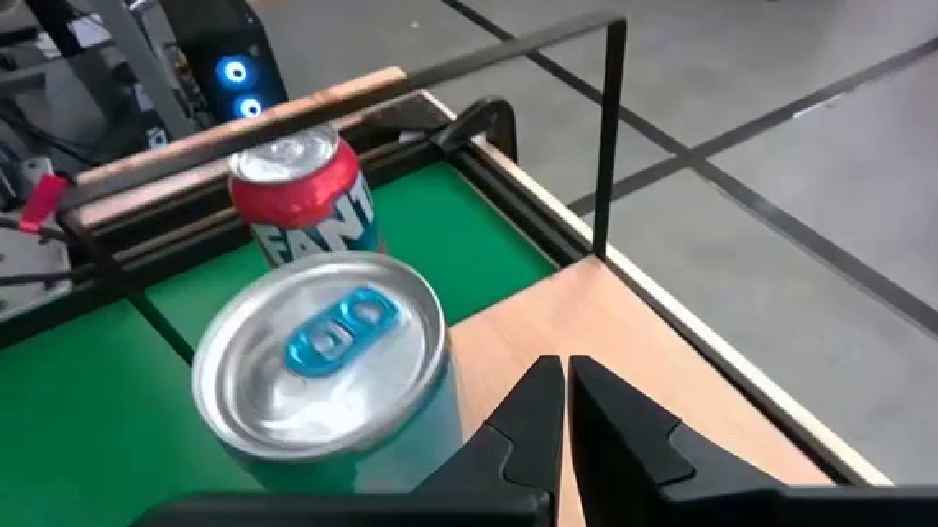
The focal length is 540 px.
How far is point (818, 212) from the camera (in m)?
1.599
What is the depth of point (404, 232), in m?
0.401
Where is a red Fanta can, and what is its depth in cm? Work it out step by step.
Location: (304, 187)
Edges: (243, 221), (366, 180)
Size in pixels = √((366 − 243)² + (221 − 180)²) = 130 px
True size ≈ 6.3 cm
Depth = focal length × true size ÷ size in pixels = 540 × 6.3 ÷ 130 = 26.2 cm
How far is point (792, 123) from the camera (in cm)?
191.0
